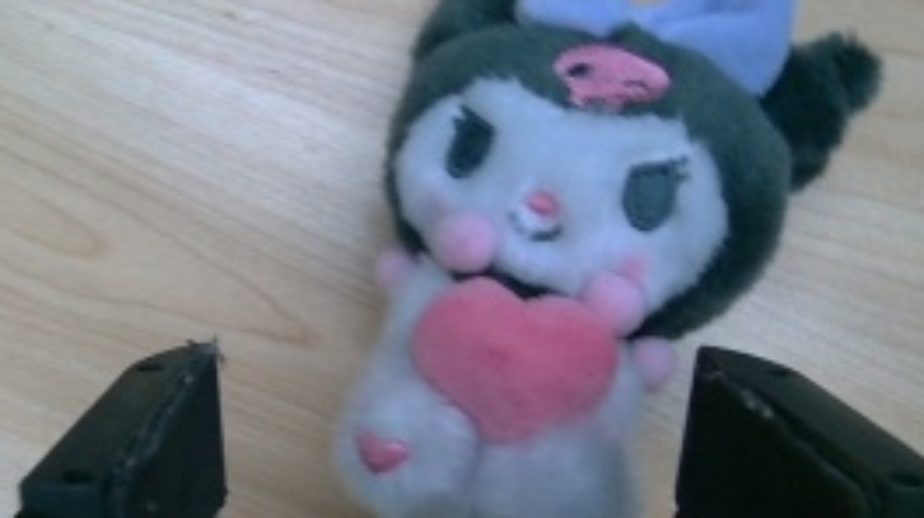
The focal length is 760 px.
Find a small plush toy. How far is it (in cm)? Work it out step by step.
Pixel: (617, 127)
Edge pixels: (392, 135), (712, 315)
Size in the image = √((712 − 392)² + (315 − 135)²) = 367 px
Physical size ≈ 6.4 cm
Depth = focal length × physical size / size in the image = 760 × 6.4 / 367 = 13.3 cm
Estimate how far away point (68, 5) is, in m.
0.170
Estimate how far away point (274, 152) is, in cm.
16.8
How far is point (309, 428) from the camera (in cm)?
16.0
